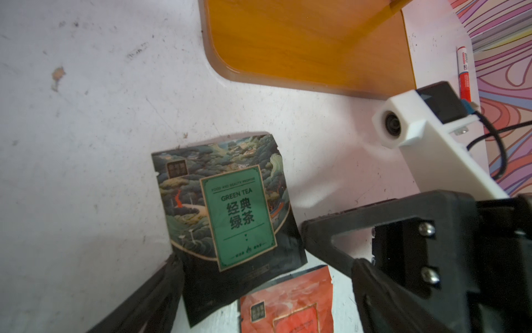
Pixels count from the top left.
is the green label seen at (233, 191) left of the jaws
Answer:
yes
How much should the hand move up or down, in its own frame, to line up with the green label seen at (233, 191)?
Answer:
up 2.3 cm
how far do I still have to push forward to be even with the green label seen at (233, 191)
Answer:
approximately 3.1 cm
